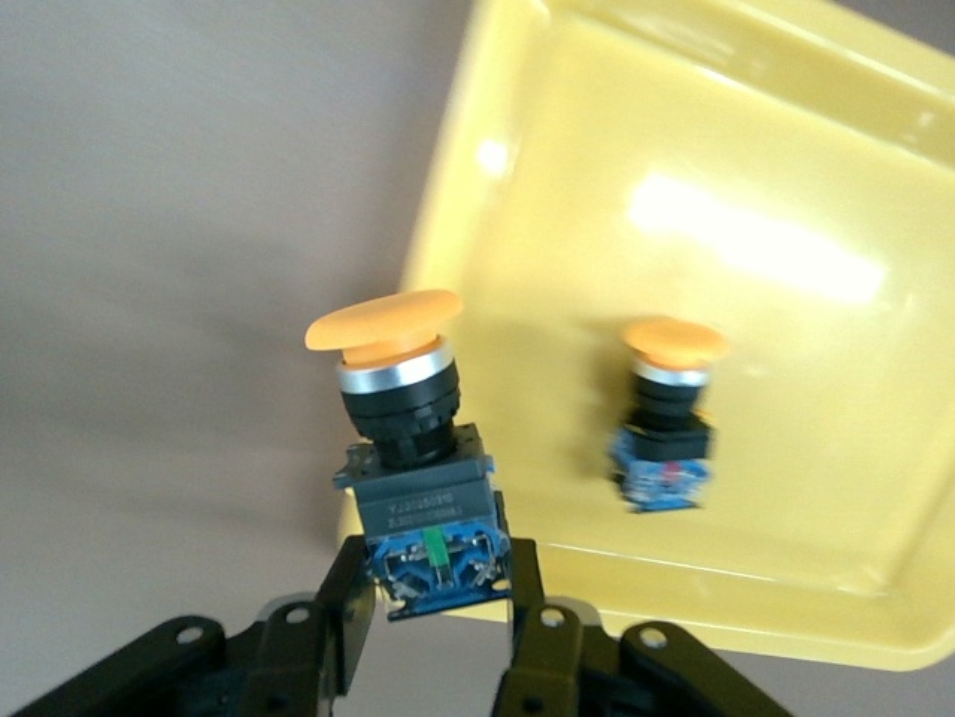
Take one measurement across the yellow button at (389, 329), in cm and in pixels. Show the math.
Actual span ≈ 4.0 cm
Edge pixels: (315, 349), (460, 311)
Apparent span = √((460 - 315)² + (349 - 311)²) = 150 px
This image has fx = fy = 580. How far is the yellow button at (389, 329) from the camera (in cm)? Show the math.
Distance = focal length × actual span / apparent span = 580 × 4.0 / 150 = 15.5 cm
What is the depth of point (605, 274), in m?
0.24
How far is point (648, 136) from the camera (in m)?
0.23
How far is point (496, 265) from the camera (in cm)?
23.4
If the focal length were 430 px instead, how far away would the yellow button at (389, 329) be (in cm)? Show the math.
Distance = focal length × actual span / apparent span = 430 × 4.0 / 150 = 11.5 cm
